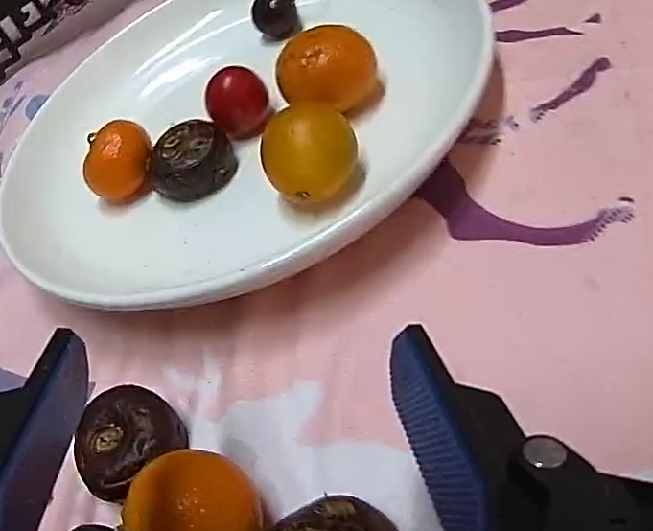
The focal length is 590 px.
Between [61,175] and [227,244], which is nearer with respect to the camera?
[227,244]

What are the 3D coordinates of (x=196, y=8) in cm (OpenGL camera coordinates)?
(-8.1, 16.3, -34.3)

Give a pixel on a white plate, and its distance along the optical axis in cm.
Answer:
(118, 253), 24.9 cm

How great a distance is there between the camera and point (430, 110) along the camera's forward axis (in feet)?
0.766

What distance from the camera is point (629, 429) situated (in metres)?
0.144

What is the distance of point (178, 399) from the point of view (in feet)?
0.665

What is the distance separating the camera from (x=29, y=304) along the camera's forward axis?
0.855 feet

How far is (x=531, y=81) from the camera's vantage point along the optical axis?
0.234m

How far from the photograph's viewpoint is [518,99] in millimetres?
231

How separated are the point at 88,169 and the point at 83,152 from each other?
2.39 inches

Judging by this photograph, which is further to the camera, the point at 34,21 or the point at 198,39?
the point at 34,21

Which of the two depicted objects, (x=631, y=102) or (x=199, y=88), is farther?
(x=199, y=88)

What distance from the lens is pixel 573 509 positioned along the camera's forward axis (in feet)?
0.236

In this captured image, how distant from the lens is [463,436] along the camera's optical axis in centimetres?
9.0

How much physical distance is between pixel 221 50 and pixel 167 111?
54mm

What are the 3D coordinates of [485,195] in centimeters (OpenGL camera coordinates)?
(5.9, 2.5, -21.1)

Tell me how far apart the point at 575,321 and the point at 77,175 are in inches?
10.10

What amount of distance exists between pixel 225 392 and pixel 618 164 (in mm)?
161
